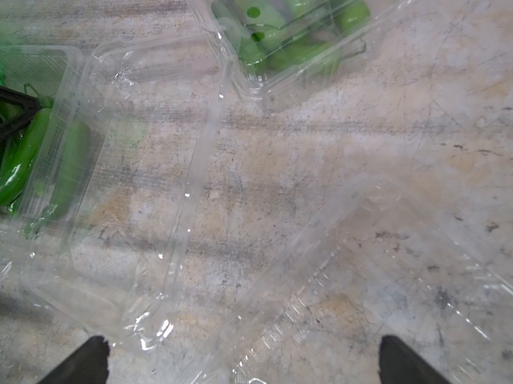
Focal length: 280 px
If this photo were cut into a left photo and a right photo, which one, left or right, would the lid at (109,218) mostly be missing from? Right
Are both of these false from the camera's view: 'the lid is left of the gripper' and 'the gripper is right of the lid'? No
